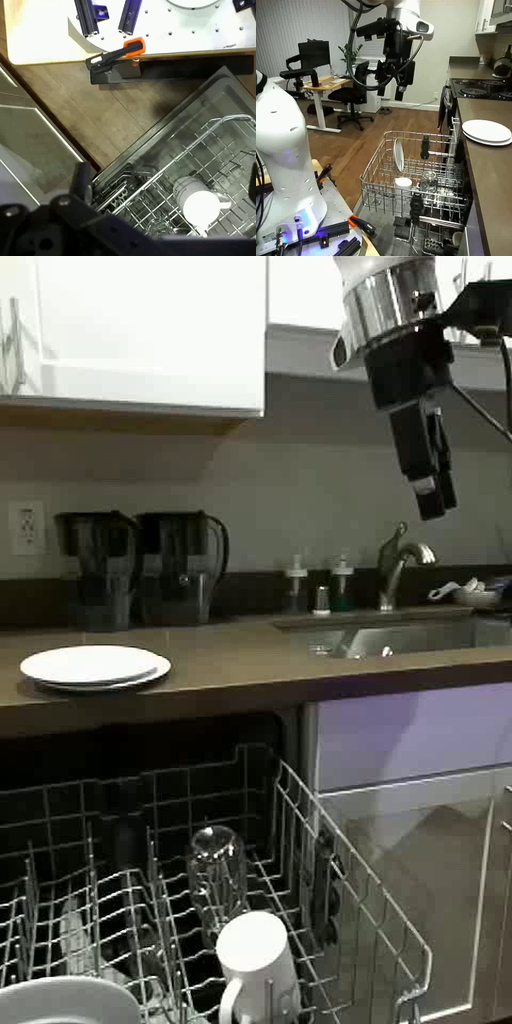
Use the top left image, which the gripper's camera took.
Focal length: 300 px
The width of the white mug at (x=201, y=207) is 8 cm.
